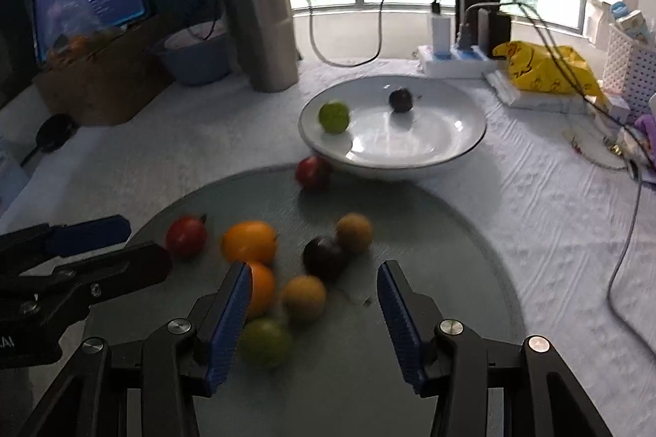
Please say whether the red fruit near x=186, y=238 appears left or right of the round brown fruit near x=352, y=231 in the photo.

left

I need the white bowl near x=386, y=145 at the red fruit near x=186, y=238. Do I move it left or right in the picture?

left

Is the round brown fruit near x=352, y=231 too wide to fit in the gripper, which opens to 4.5 cm? (Y/N)

N

is the white bowl near x=386, y=145 down or up from the red fruit near x=186, y=238 in the frame

up

To land on the white bowl near x=386, y=145, should the round brown fruit near x=352, y=231 move up or down on screen?

up

